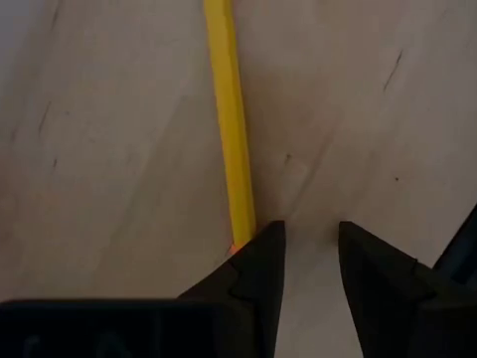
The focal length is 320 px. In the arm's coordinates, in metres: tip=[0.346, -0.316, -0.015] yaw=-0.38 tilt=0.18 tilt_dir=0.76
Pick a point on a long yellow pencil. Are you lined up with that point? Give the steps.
Long yellow pencil: pixel (238, 174)
Going straight down, the gripper lands at: (315, 237)
Error right in the image ~ -0.024 m
Error up in the image ~ 0.024 m
Image right, in the arm's axes = (cos(yaw), sin(yaw)) = (cos(-0.38), sin(-0.38)) = (0.929, -0.371)
Image up, in the arm's axes = (-sin(yaw), cos(yaw)) = (0.371, 0.929)
Move = error right * image right + error up * image up = -0.024 * (0.929, -0.371) + 0.024 * (0.371, 0.929) = (-0.013, 0.031) m
Target = tip + move = (0.346, -0.316) + (-0.013, 0.031) = (0.333, -0.285) m
Distance to move = sqrt((-0.013)**2 + 0.031**2) = 0.034 m
Lined up (within 0.02 m)? 0.034 >= 0.02, so no
